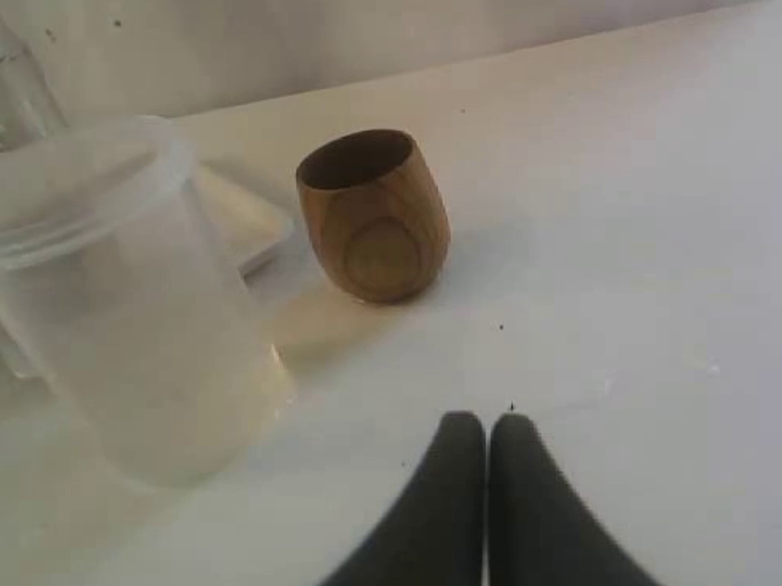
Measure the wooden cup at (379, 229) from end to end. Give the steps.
Actual size ≈ 10.2 cm
Endpoints: (348, 135), (402, 298)
Size in the image = √((402 - 348)² + (298 - 135)²) = 172 px
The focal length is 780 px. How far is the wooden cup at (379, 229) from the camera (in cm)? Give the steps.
Depth = focal length × actual size / size in the image = 780 × 10.2 / 172 = 46.3 cm
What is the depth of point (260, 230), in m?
0.57
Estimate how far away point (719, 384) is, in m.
0.36
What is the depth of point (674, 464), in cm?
32.7
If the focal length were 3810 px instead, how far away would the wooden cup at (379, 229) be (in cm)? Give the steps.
Depth = focal length × actual size / size in the image = 3810 × 10.2 / 172 = 225.9 cm
